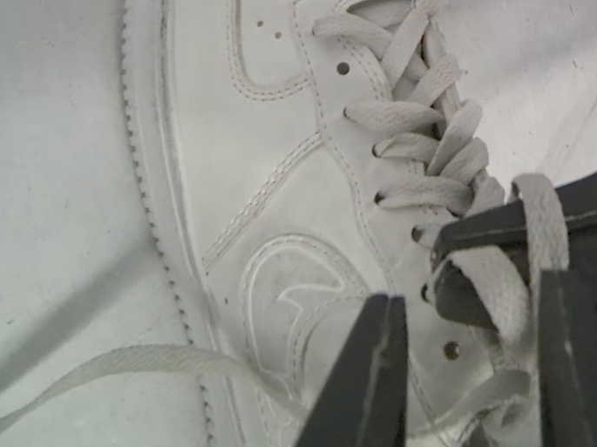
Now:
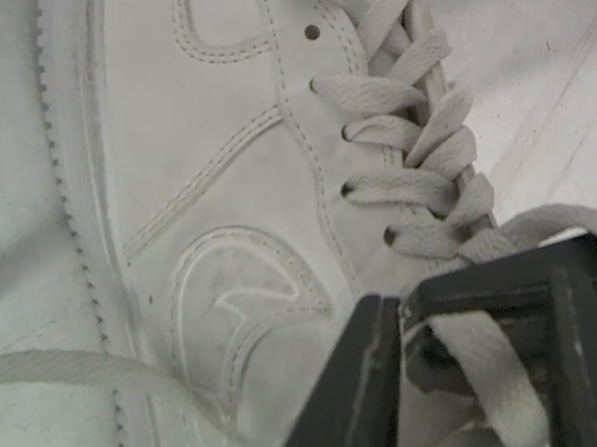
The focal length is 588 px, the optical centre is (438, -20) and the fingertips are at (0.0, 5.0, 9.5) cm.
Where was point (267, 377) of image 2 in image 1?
[323, 357]
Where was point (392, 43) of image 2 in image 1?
[412, 71]
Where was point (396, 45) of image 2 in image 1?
[415, 73]
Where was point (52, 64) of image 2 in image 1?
[136, 112]
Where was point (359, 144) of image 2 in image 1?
[387, 158]
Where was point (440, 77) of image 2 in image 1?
[453, 97]
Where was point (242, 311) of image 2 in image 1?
[299, 303]
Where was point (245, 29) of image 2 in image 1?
[288, 70]
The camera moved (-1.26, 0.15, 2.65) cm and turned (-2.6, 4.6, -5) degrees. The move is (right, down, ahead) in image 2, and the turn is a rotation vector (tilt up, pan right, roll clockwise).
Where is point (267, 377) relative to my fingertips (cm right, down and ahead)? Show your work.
Match in image 1: (323, 357)
Lens distortion: small
Without the rotation = (323, 357) rotated by (2.6, -4.6, 5) degrees = (246, 315)
Parallax in y = 315 - 377 = -62 px
Pixels from centre = 315 - (-20) = 335 px
Depth = (focal length * move down - pixels from centre * move ahead) / parallax = (588 * 0.15 - 335 * 2.65) / (-62) = (88.2 - 887.75) / (-62) = -799.55 / (-62) = 12.9 cm
Right of the camera ~ -3.8 cm
Down from the camera ~ 8.2 cm
Offset = (right, down, depth) - fingertips = (-3.8, 8.2, 12.9) - (0.0, 5.0, 9.5) = (-3.8, 3.2, 3.4) cm
If I closed now, would that point be between the fingertips? no
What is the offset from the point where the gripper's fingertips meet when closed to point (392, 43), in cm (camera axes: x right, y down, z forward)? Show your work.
Match in image 1: (412, 71)
Lens distortion: small
Without the rotation = (412, 71) rotated by (2.6, -4.6, 5) degrees = (358, 40)
Parallax in x = 358 - 392 = -34 px
Pixels from centre = 358 - 438 = -80 px
Depth = (focal length * move right - pixels from centre * move ahead) / parallax = (588 * (-1.26) - (-80) * 2.65) / (-34) = (-740.88 - (-212)) / (-34) = -528.88 / (-34) = 15.6 cm
Right of the camera = (x - centre x) * depth / focal length = (392 - 438) * 15.6 / 588 = -1.2 cm
Down from the camera = (y - centre y) * depth / focal length = (43 - (-20)) * 15.6 / 588 = 1.7 cm
Offset = (right, down, depth) - fingertips = (-1.2, 1.7, 15.6) - (0.0, 5.0, 9.5) = (-1.2, -3.3, 6.1) cm
If I closed now, would that point be between the fingertips? no
